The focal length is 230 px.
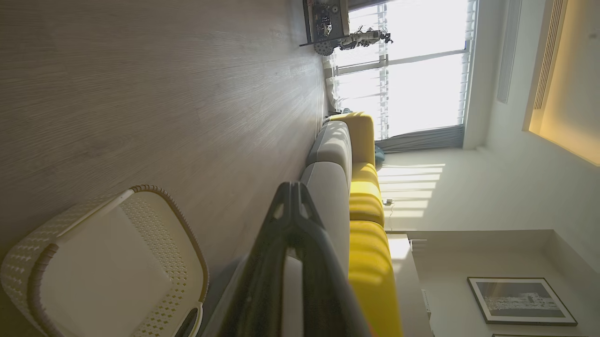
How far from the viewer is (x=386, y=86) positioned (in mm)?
3649

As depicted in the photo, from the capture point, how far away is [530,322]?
164.4 centimetres

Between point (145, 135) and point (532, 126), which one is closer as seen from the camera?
point (145, 135)

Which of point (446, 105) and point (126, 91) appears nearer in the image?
point (126, 91)

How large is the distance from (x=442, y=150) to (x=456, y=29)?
6.053 ft

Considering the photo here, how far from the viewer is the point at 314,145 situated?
2229mm

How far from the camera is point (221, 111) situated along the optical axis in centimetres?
86.3

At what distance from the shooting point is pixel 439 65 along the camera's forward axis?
11.301 ft

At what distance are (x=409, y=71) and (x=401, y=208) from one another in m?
2.22

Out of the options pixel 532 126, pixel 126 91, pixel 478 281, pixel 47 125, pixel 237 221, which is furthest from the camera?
pixel 532 126

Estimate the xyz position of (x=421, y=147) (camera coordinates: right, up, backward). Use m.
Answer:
(2.097, 0.235, -3.874)

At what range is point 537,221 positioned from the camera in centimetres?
222.7

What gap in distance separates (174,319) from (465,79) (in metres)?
4.43

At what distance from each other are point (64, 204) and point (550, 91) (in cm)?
424.3

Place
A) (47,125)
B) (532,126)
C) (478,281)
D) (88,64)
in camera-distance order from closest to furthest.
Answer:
(47,125), (88,64), (478,281), (532,126)

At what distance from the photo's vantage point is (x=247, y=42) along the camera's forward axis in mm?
1112

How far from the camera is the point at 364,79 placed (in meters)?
3.67

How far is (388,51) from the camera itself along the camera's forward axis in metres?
3.46

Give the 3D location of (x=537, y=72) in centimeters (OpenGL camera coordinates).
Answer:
(289.6, 107.1, -260.0)

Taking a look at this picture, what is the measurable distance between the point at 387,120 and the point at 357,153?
1245 millimetres

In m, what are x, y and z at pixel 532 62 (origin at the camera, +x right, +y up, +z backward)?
(2.911, 1.237, -2.679)

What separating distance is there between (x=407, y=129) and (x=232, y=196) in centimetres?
368.1

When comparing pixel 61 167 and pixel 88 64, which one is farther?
pixel 88 64
